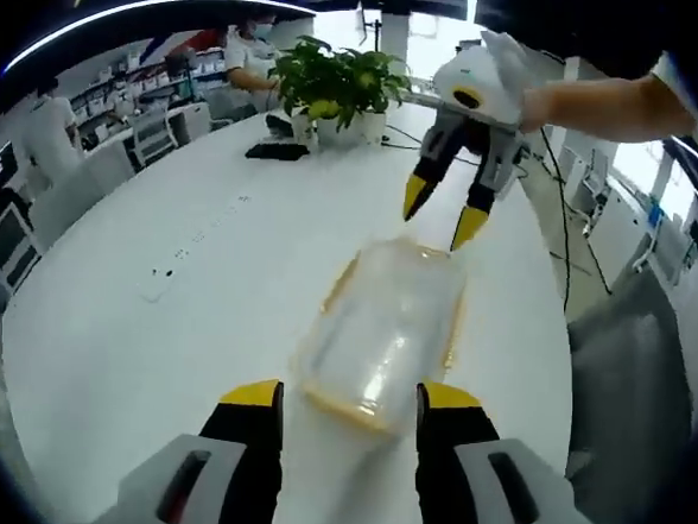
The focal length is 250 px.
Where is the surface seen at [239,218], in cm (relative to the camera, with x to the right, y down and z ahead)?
(-18.9, -7.6, 40.1)

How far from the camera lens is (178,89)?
283.8 cm

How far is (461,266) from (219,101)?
104.13 inches

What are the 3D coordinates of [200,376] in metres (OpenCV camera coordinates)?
(-0.155, 0.117, 0.208)

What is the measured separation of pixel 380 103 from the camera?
1.930ft

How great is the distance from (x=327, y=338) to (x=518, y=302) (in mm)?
273

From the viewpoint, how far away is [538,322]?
27.5 cm

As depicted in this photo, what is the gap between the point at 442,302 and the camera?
0.975 ft

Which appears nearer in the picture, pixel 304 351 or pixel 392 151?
pixel 304 351

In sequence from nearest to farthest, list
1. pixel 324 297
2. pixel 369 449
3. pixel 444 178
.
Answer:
pixel 369 449 → pixel 324 297 → pixel 444 178

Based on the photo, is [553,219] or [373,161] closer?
[373,161]

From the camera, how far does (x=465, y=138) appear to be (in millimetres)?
218

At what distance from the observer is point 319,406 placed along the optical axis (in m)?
0.202

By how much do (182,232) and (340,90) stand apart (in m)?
0.482

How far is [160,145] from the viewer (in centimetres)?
201.8

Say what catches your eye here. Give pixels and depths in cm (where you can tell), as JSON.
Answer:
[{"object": "white table", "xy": [189, 271], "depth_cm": 30.9}, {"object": "seated person", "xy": [251, 60]}, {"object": "clear plastic food container", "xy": [385, 330]}, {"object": "grey chair", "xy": [640, 378]}, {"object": "potted green plant", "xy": [337, 83], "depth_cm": 50.7}]

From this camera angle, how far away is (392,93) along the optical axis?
561 millimetres

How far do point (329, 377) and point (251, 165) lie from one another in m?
0.539
